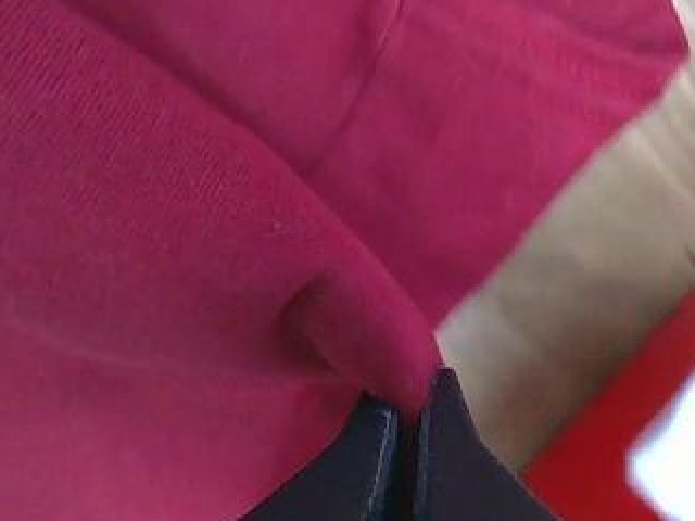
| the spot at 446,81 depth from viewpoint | 200 millimeters |
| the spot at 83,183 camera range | 151 millimeters |
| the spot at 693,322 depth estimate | 221 millimeters |
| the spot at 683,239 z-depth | 229 millimeters |
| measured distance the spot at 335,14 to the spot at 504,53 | 41 millimeters |
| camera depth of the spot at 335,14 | 192 millimeters |
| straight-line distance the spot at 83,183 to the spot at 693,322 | 157 millimeters |
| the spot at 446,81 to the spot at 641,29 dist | 50 millimeters |
